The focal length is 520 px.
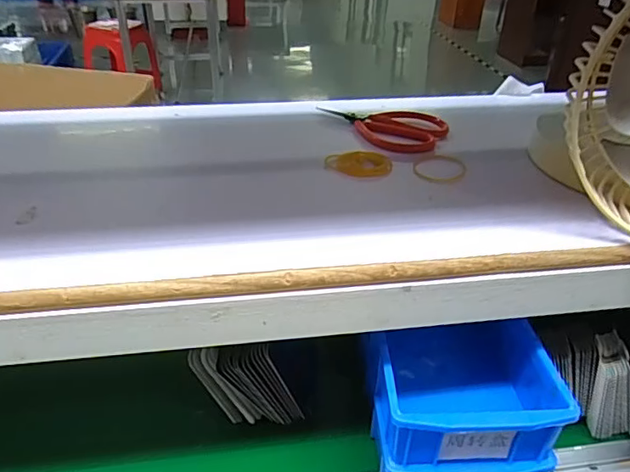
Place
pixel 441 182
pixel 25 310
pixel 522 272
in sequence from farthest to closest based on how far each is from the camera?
pixel 441 182 > pixel 522 272 > pixel 25 310

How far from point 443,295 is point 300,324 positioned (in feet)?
0.322

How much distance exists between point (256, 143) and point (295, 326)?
0.864 ft

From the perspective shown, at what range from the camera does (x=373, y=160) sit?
1.471 ft

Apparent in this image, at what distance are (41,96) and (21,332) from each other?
1.524 metres

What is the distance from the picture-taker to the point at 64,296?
30.4 cm

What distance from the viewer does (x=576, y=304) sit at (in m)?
0.378

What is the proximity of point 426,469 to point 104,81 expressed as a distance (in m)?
1.458

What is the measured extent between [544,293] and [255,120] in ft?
1.074

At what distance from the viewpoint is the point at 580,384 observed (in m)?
0.469

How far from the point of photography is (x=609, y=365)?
451 millimetres

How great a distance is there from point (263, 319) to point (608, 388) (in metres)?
0.329

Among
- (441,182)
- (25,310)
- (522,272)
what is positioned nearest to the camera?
(25,310)

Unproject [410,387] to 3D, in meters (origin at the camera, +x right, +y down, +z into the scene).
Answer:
(0.085, 0.135, 0.464)

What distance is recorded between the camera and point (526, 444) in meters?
0.388

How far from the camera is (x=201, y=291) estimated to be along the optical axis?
0.317 meters

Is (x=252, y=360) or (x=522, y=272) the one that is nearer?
(x=522, y=272)

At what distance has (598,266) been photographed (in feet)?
1.185

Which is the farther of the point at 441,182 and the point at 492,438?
the point at 441,182

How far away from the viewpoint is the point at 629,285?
379 millimetres

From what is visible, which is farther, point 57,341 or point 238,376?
point 238,376

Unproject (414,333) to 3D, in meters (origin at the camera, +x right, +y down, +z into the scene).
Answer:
(0.095, 0.093, 0.496)

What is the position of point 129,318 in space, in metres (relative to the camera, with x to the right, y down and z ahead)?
(-0.115, 0.051, 0.323)
